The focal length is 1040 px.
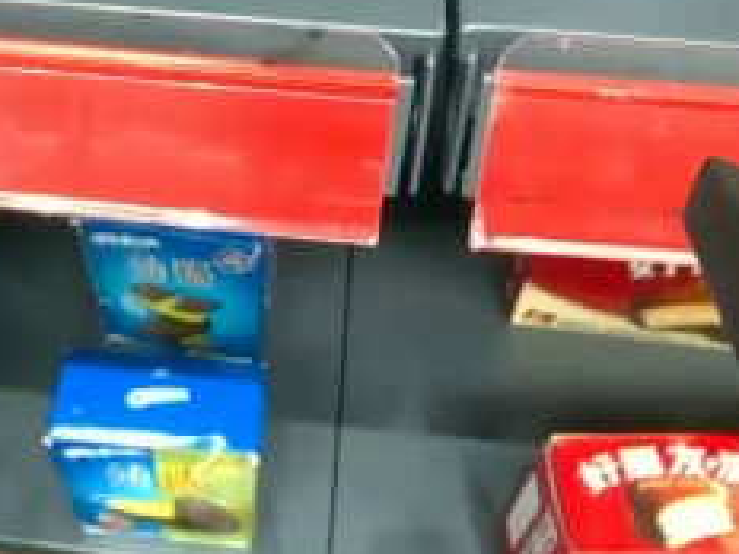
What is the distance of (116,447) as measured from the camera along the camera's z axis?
46.7 centimetres

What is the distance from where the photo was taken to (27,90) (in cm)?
22.4

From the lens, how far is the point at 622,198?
9.07 inches

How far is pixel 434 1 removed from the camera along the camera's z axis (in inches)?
8.95

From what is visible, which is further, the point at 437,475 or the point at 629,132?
the point at 437,475

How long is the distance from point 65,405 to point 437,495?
220mm

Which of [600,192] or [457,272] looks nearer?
[600,192]

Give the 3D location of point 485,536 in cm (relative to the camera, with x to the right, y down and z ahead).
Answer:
(5.9, 13.7, 57.7)

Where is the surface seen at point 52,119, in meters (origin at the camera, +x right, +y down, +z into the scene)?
(-0.072, -0.036, 0.229)

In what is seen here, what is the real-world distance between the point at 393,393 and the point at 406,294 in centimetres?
6.4

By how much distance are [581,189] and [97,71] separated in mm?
107

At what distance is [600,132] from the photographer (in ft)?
0.724

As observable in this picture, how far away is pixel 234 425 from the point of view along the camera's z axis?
46.8 cm

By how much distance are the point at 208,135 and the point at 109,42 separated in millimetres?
30

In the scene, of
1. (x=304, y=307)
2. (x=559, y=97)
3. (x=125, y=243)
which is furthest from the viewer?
(x=304, y=307)

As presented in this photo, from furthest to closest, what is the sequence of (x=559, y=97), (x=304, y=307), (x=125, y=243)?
(x=304, y=307), (x=125, y=243), (x=559, y=97)

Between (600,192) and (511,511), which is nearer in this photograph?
(600,192)

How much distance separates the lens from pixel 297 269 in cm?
64.5

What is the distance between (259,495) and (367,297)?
0.137 meters

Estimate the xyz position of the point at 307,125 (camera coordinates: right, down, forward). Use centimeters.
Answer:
(-1.4, -3.3, 22.8)

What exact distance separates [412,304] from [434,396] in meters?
0.059

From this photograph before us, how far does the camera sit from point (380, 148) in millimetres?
229

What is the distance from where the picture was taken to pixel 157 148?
0.233m
